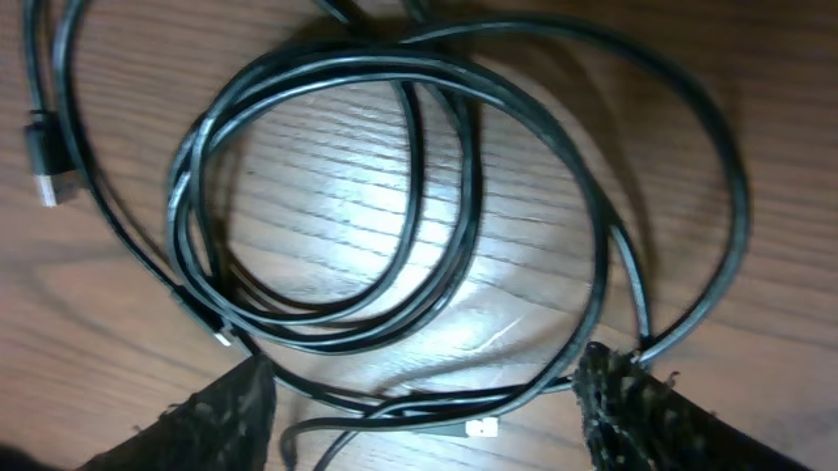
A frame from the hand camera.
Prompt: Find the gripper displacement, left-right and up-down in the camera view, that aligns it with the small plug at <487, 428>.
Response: Right: 1.2 inches; down: 3.3 inches.

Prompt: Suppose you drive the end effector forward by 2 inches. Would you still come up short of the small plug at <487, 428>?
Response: Yes.

